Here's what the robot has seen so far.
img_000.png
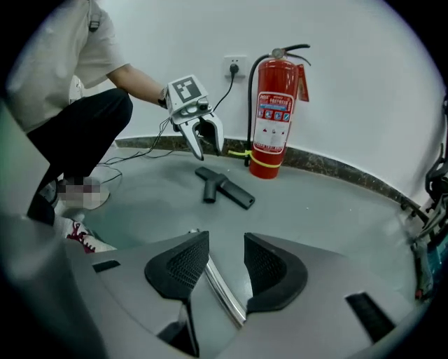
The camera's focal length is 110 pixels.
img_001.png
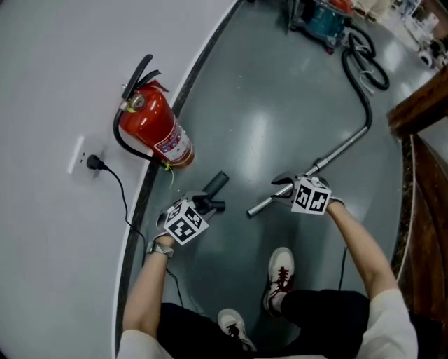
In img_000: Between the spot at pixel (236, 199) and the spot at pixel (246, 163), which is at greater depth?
The spot at pixel (246, 163), I'd say.

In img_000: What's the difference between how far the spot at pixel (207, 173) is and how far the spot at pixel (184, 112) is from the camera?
The spot at pixel (207, 173) sits 188 millimeters further back.

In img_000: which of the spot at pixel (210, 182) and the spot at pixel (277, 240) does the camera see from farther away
The spot at pixel (210, 182) is the farther one.

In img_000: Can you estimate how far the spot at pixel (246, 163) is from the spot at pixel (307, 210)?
About 315 millimeters.

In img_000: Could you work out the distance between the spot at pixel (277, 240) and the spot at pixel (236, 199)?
About 242 millimeters, straight-line.

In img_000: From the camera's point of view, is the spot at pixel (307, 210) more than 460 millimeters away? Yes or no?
No

